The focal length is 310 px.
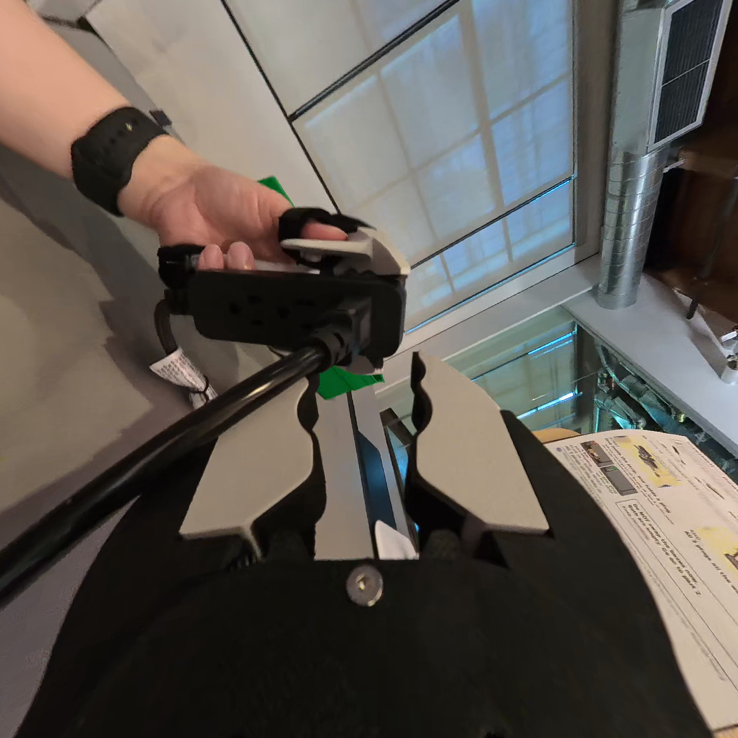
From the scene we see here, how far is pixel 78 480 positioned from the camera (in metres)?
0.162

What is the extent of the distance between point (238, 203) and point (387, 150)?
2.811 metres

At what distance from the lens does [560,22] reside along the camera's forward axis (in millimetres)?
2153

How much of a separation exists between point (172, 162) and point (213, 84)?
102.56 inches

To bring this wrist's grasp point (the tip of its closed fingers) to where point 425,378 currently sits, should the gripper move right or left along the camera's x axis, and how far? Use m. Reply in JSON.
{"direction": "right", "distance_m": 0.021}

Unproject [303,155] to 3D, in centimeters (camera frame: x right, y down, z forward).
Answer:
(-49.1, -160.8, 233.2)

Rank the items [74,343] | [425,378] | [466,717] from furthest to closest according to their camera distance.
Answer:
[74,343], [425,378], [466,717]

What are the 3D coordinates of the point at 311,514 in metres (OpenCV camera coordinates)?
(-0.014, 0.035, 0.074)

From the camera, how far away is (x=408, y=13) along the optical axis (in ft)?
6.504

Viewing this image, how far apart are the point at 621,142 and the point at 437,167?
126.1cm

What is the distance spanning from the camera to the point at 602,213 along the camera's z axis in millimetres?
3105

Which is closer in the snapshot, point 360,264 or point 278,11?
point 360,264

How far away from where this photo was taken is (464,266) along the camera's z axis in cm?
330.8

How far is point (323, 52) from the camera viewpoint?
202.0cm

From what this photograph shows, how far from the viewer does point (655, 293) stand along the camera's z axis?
2.974 m

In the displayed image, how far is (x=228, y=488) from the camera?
0.230 feet

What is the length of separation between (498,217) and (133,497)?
3571 millimetres

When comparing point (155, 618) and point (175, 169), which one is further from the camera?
point (175, 169)

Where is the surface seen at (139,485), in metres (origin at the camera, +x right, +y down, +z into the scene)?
(-0.050, 0.026, 0.068)

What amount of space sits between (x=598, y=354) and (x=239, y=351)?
4904mm

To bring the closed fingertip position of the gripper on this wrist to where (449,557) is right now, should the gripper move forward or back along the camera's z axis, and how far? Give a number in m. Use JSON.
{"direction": "back", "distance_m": 0.089}

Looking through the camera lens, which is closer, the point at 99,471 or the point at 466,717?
the point at 466,717

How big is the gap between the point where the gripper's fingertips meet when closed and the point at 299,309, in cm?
4.8

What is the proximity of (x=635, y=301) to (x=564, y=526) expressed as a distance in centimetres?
391.8

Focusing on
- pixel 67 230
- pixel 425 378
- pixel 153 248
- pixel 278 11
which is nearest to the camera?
pixel 425 378

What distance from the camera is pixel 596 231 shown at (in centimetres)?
322.2

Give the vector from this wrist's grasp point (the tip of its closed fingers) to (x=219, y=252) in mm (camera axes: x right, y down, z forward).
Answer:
(-90, -65, 43)
